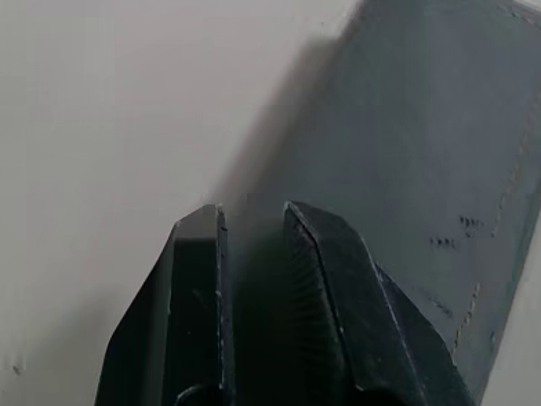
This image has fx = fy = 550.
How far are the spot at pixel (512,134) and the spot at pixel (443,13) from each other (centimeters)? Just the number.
3.3
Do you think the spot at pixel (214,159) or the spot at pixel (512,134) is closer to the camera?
spot at pixel (512,134)
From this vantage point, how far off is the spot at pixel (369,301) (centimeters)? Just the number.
6.9
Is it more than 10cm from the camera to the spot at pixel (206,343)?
No.
